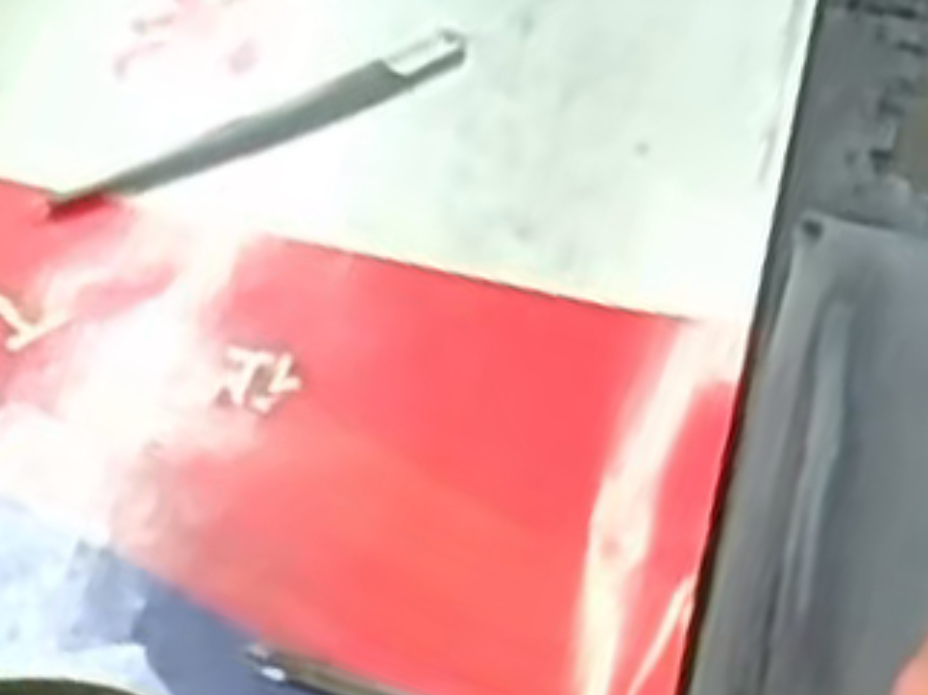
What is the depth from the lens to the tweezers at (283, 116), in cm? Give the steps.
Edges: (60, 214), (467, 41)
Actual span parallel to the image plane ≈ 10.0 cm
Span in pixels = √((467 − 60)² + (214 − 41)²) = 442 px
Focal length ≈ 2010 px
Distance = focal length × actual span / span in pixels = 2010 × 10.0 / 442 = 45.5 cm
